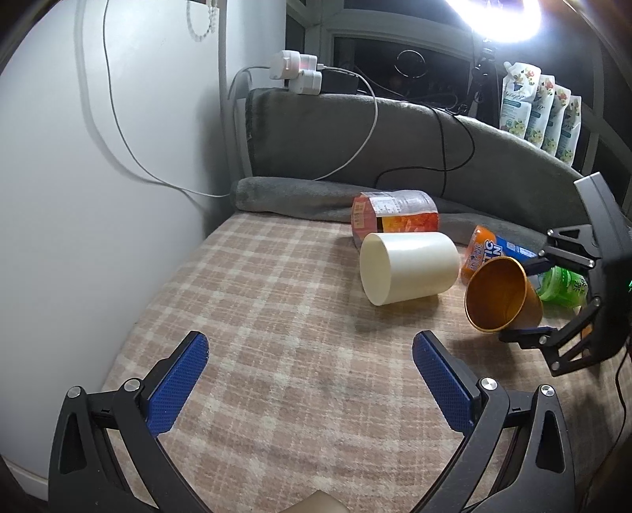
Quick one: depth of the checked cloth near (277, 355) (centimetres)? Number only.
19.7
Of the surface at (254, 423) and the white cylinder near (409, 268), which has the smaller depth?
surface at (254, 423)
So how far away from us is the surface at (129, 324) in this picture (centimetres)? Number only.
24.7
The surface at (327, 243) and the surface at (312, 390): which of them is farther from the lens?
surface at (327, 243)
Let me know the depth of the surface at (435, 223). I need it in centimetres. Number only.
26.8
Camera-to-surface at (125, 251) range (centimetres)? Number only.
23.6
What depth would a depth sensor at the camera report for the surface at (107, 321) (centimetres)? Number only.
20.9
